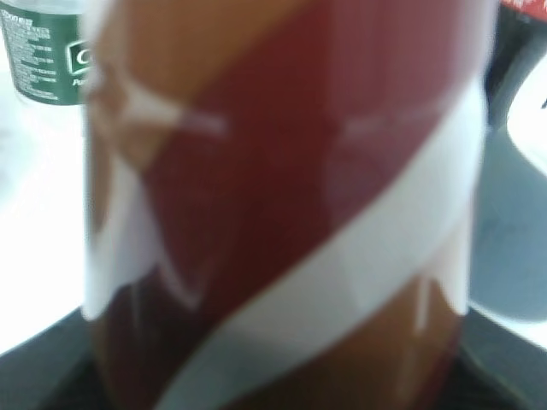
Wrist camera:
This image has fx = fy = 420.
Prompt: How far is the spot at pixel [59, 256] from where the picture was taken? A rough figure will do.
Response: Its depth is about 19 cm.

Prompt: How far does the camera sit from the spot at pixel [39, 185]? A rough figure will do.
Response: It's roughly 22 cm from the lens.

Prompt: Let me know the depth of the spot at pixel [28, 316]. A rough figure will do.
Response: 17 cm or so.

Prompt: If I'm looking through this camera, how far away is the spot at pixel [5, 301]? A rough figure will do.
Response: 17 cm from the camera.

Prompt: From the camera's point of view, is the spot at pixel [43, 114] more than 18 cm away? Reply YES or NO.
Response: YES

